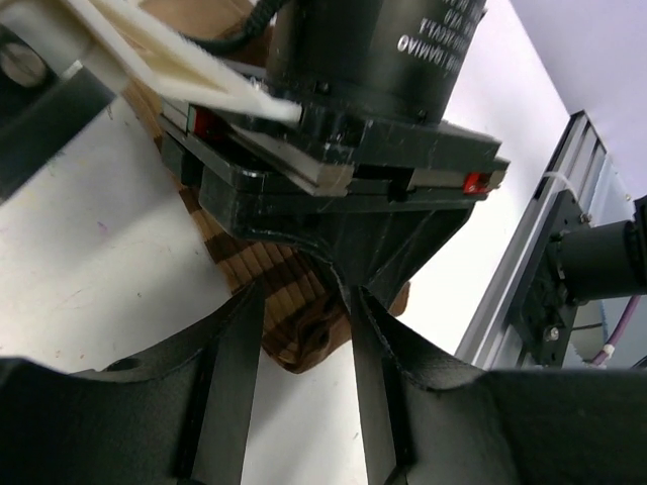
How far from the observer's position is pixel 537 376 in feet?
0.110

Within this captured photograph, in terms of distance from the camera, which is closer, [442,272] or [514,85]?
[442,272]

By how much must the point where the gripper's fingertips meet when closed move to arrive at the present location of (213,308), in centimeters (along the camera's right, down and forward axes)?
(-4.1, 1.0, 2.2)

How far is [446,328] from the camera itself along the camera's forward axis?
26.0 cm

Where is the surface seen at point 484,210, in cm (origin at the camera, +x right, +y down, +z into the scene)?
(13.3, -2.8, 32.3)

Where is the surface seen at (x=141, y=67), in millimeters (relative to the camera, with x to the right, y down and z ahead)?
(-33, -33, 72)

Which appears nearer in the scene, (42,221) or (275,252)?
(42,221)

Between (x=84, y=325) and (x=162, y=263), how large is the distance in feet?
0.119

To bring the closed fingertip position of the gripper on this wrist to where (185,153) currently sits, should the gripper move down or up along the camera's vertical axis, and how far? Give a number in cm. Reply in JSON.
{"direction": "up", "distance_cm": 4.4}

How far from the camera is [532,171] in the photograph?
39.7 cm

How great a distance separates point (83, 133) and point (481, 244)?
271 millimetres

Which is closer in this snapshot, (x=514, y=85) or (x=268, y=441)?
(x=268, y=441)

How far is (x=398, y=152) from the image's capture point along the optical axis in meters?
0.094

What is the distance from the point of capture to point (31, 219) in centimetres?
13.9

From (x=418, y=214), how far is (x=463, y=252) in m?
0.167

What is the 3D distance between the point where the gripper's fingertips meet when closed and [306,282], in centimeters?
4.3

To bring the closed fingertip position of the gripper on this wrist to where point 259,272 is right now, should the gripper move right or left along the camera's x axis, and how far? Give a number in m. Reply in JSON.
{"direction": "left", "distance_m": 0.023}

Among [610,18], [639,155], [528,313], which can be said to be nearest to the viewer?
[528,313]

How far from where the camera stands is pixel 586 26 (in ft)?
1.547

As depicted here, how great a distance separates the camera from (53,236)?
14.2 centimetres

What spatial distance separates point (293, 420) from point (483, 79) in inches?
13.94

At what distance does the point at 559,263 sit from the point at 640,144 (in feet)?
1.044

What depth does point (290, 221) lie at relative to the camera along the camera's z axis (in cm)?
10.3

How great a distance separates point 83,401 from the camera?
4.3cm

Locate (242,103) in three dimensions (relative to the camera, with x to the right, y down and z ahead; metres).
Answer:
(-0.016, -0.029, 0.080)

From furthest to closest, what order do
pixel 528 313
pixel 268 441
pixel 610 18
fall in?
pixel 610 18 → pixel 528 313 → pixel 268 441
